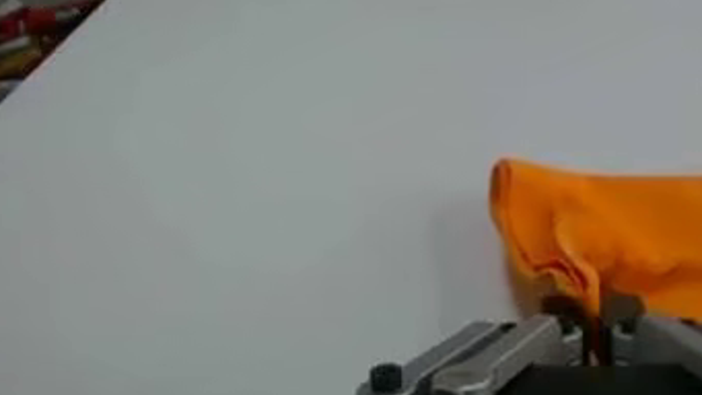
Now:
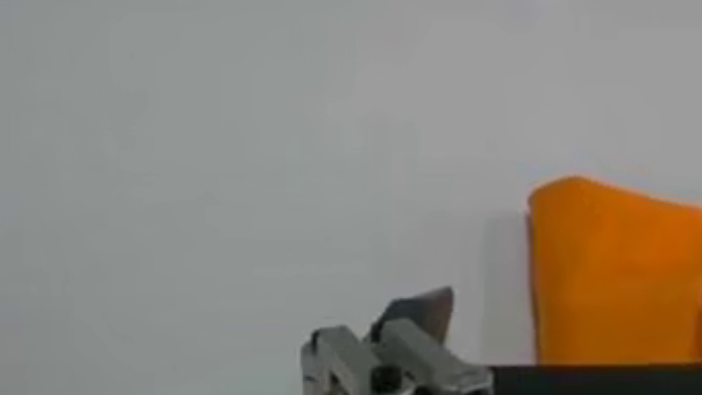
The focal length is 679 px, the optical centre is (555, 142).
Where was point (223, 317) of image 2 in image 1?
[351, 201]
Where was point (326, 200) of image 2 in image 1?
[437, 123]
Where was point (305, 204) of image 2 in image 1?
[420, 126]
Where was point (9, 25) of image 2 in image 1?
[212, 22]
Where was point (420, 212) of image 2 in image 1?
[516, 129]
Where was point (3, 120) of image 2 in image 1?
[206, 81]
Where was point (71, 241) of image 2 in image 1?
[247, 153]
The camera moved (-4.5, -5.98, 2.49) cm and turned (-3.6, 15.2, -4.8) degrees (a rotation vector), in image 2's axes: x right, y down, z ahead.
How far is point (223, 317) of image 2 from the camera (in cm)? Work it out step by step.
In image 1: (351, 201)
Lens distortion: small
Without the rotation = (351, 201) rotated by (3.6, -15.2, 4.8) degrees = (130, 135)
Disparity in y = 135 - 317 = -182 px
Pixels from centre = 135 - 142 = -7 px
Depth = (focal length · move down - pixels from centre · move ahead) / disparity = (679 · (-5.98) - (-7) · 2.49) / (-182) = (-4060.42 - (-17.43)) / (-182) = -4042.99 / (-182) = 22.2 cm
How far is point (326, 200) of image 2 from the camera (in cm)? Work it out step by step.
In image 1: (437, 123)
Lens distortion: small
Without the rotation = (437, 123) rotated by (3.6, -15.2, 4.8) degrees = (241, 58)
Disparity in y = 58 - 200 = -142 px
Pixels from centre = 58 - 142 = -84 px
Depth = (focal length · move down - pixels from centre · move ahead) / disparity = (679 · (-5.98) - (-84) · 2.49) / (-142) = (-4060.42 - (-209.16)) / (-142) = -3851.26 / (-142) = 27.1 cm
